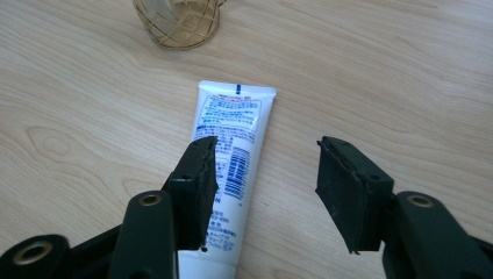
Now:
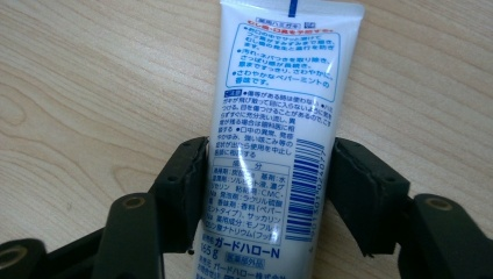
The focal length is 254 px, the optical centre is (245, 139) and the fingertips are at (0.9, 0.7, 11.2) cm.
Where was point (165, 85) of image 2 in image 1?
[163, 130]
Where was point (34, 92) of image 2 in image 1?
[78, 135]
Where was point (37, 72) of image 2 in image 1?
[83, 124]
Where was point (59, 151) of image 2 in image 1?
[88, 170]
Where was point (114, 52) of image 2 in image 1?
[133, 113]
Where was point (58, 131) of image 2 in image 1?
[90, 158]
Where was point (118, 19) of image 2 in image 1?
[138, 95]
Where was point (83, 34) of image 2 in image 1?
[115, 104]
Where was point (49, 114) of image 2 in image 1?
[86, 148]
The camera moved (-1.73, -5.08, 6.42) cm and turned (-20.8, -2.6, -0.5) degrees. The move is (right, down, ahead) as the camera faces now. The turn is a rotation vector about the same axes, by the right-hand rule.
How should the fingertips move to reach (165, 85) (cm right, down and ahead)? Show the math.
Match in image 1: (163, 130)
Lens distortion: small
With the camera's turn undone = (163, 130) rotated by (20.8, 2.6, 0.5) degrees = (170, 32)
Parallax in y = 32 - 85 = -53 px
Pixels from centre = 32 - 139 = -107 px
Depth = (focal length * move down - pixels from centre * move ahead) / parallax = (254 * (-5.08) - (-107) * 6.42) / (-53) = (-1290.32 - (-686.94)) / (-53) = -603.38 / (-53) = 11.4 cm
Right of the camera = (x - centre x) * depth / focal length = (165 - 245) * 11.4 / 254 = -3.6 cm
Down from the camera = (y - centre y) * depth / focal length = (85 - 139) * 11.4 / 254 = -2.4 cm
Offset = (right, down, depth) - fingertips = (-3.6, -2.4, 11.4) - (0.9, 0.7, 11.2) = (-4.5, -3.1, 0.2) cm
Is that point where the fingertips would close? no
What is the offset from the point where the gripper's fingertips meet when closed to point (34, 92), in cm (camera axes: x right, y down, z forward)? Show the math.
Match in image 1: (78, 135)
Lens distortion: small
With the camera's turn undone = (78, 135) rotated by (20.8, 2.6, 0.5) degrees = (83, 38)
Parallax in y = 38 - 92 = -54 px
Pixels from centre = 38 - 139 = -101 px
Depth = (focal length * move down - pixels from centre * move ahead) / parallax = (254 * (-5.08) - (-101) * 6.42) / (-54) = (-1290.32 - (-648.42)) / (-54) = -641.9 / (-54) = 11.9 cm
Right of the camera = (x - centre x) * depth / focal length = (34 - 245) * 11.9 / 254 = -9.9 cm
Down from the camera = (y - centre y) * depth / focal length = (92 - 139) * 11.9 / 254 = -2.2 cm
Offset = (right, down, depth) - fingertips = (-9.9, -2.2, 11.9) - (0.9, 0.7, 11.2) = (-10.8, -2.9, 0.7) cm
Is that point where the fingertips would close? no
